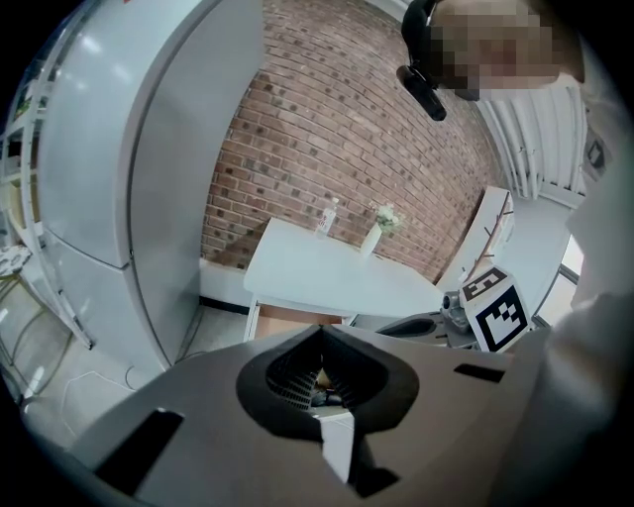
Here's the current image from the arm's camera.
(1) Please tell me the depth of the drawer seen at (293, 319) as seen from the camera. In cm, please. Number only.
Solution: 48.7
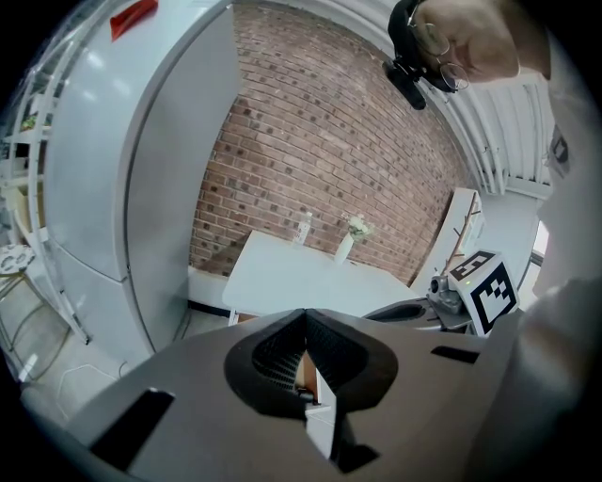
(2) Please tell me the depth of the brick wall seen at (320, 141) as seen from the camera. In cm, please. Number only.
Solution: 74.3
